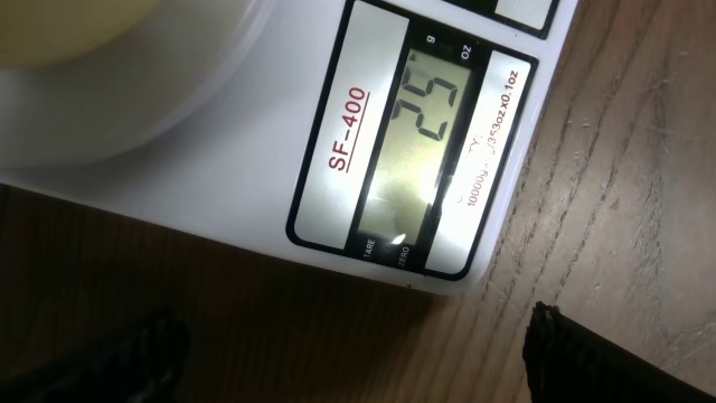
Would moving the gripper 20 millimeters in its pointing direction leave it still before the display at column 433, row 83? yes
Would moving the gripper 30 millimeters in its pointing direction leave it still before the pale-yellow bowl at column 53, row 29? no
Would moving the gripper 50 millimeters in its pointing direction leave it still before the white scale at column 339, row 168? no
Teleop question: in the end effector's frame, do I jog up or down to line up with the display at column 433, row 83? up
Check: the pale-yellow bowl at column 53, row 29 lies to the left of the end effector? yes
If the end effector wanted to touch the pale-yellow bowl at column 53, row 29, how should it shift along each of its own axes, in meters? left by 0.065 meters / up by 0.071 meters / forward by 0.015 meters
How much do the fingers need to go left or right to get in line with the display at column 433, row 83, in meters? right by 0.021 meters
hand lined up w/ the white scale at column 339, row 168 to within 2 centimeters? no
